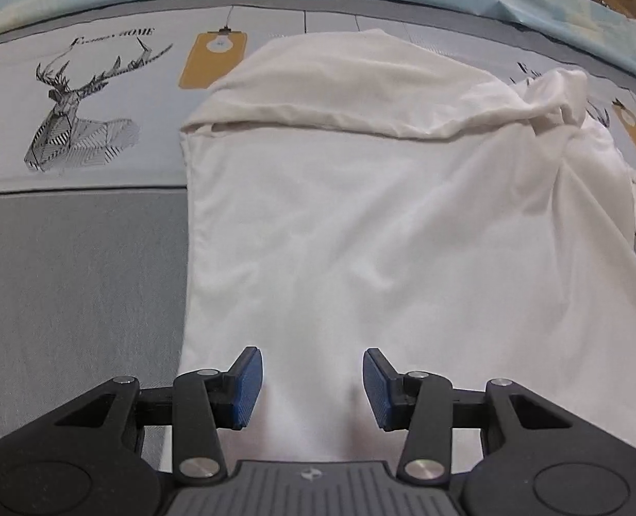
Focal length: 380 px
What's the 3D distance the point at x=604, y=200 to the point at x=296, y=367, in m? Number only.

0.305

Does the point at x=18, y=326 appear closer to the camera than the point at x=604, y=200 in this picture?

yes

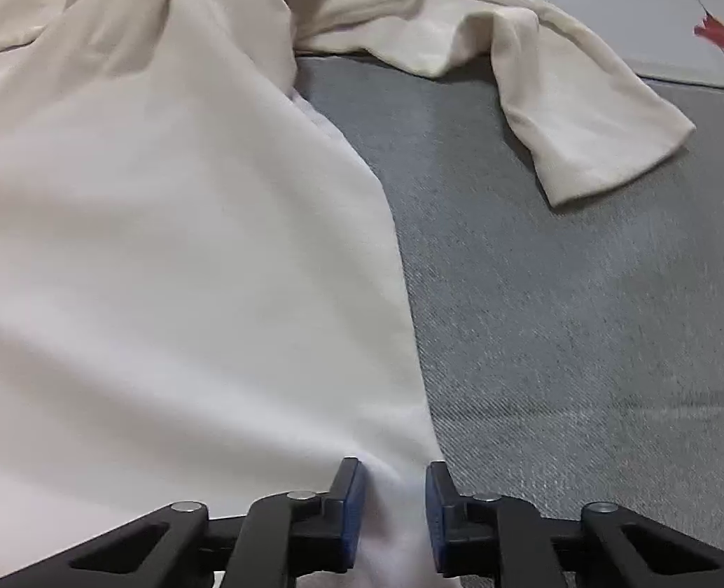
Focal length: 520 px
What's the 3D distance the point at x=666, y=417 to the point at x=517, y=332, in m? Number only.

0.070

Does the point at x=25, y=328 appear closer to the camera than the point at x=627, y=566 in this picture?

no

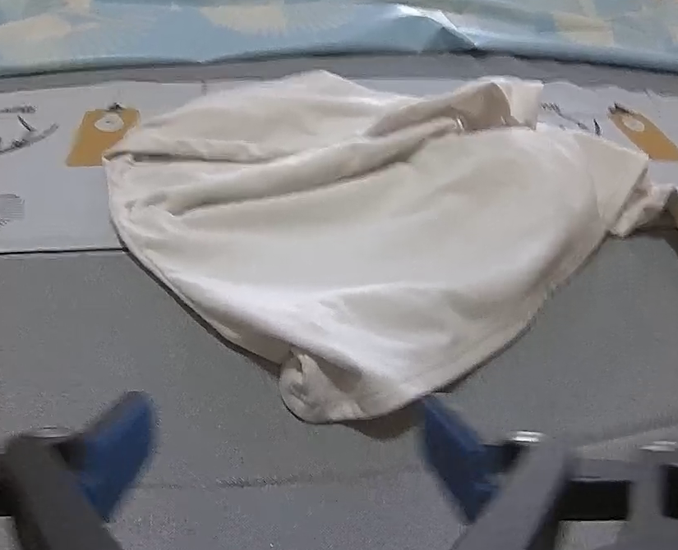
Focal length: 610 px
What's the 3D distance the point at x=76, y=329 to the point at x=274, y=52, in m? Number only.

0.507

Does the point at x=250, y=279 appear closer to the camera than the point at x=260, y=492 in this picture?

no

